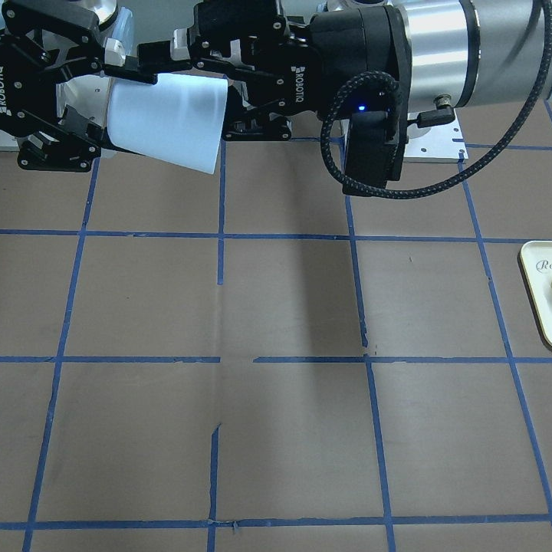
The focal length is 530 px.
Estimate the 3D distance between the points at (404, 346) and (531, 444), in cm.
23.2
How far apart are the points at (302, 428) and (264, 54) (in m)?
0.579
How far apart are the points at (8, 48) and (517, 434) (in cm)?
81.5
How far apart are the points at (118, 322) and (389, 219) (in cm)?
52.4
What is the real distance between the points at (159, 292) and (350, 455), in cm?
40.5
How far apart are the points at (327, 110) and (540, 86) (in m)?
0.148
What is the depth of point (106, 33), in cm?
89.1
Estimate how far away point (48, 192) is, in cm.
99.7
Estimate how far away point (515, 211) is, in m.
1.033
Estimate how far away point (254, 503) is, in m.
0.747
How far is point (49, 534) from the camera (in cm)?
71.7
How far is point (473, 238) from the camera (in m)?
0.991
